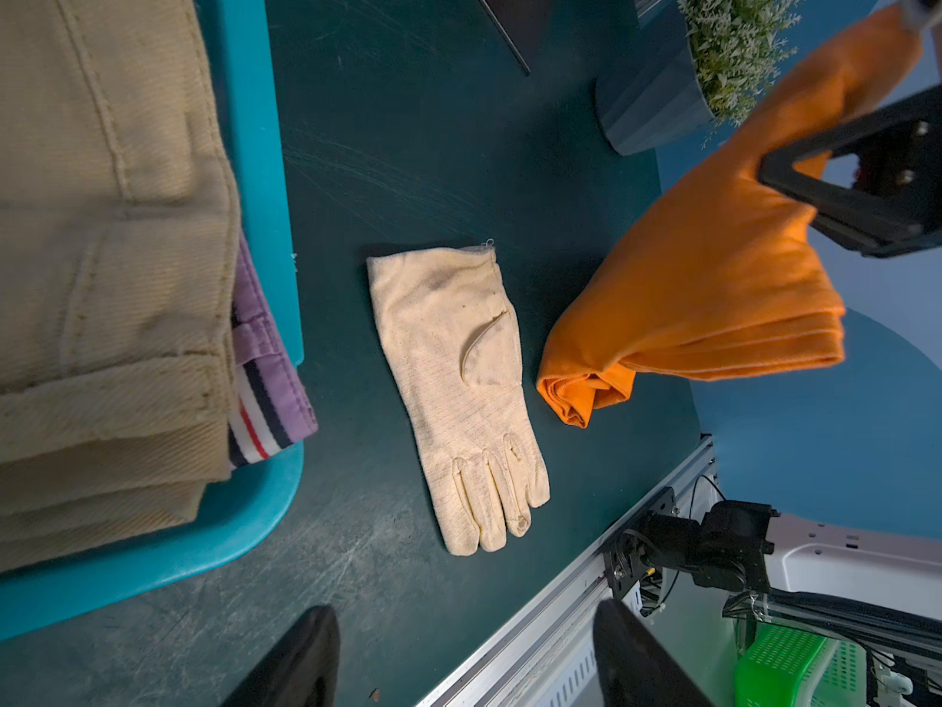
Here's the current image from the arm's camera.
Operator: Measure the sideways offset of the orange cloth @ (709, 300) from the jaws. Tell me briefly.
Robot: About 158 mm to the right, I think.
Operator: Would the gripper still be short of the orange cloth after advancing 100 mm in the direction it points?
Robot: Yes.
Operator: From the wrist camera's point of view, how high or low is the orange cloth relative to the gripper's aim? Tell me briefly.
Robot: Estimate: 3 mm up.
